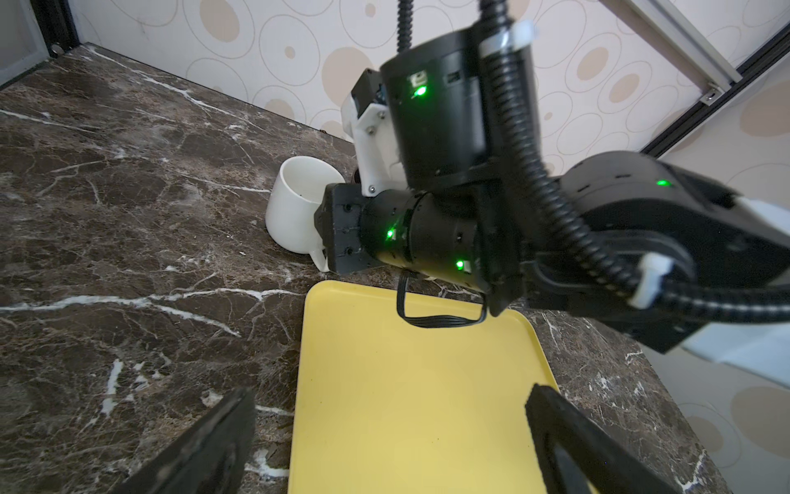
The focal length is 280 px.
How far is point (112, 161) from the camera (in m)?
0.332
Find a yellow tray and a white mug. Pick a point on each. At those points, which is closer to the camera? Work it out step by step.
Yellow tray: pixel (410, 419), depth ≈ 30.3 cm
White mug: pixel (305, 175), depth ≈ 36.6 cm
Compare the depths: 30.3 < 36.6
Closer to the camera: yellow tray
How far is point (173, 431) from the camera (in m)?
0.219
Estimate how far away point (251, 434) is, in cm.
9.4
